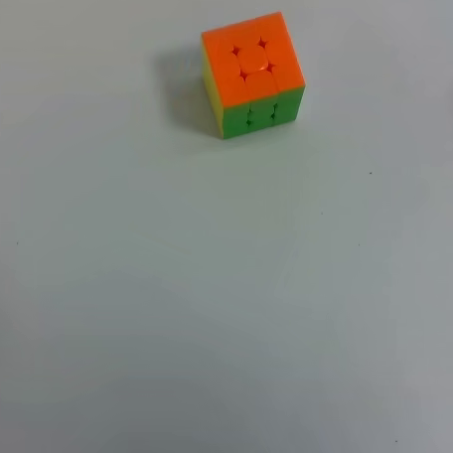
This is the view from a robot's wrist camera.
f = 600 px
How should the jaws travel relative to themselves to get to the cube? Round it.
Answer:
Right by 0.04 m, then up by 0.00 m, then forward by 0.28 m.
